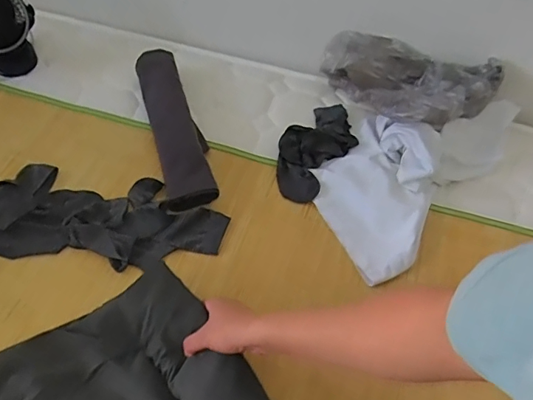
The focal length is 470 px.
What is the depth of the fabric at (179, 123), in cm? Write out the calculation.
Opposite edges: (161, 49), (192, 208)
True span ≈ 30.3 cm
Span in pixels = √((192 − 161)² + (208 − 49)²) = 162 px
Distance = focal length × true span ÷ span in pixels = 470 × 30.3 ÷ 162 = 87.9 cm
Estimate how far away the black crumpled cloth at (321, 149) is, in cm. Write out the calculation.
Opposite edges: (345, 108), (279, 190)
True span ≈ 20.0 cm
Span in pixels = √((345 − 279)² + (190 − 108)²) = 105 px
Distance = focal length × true span ÷ span in pixels = 470 × 20.0 ÷ 105 = 89.5 cm
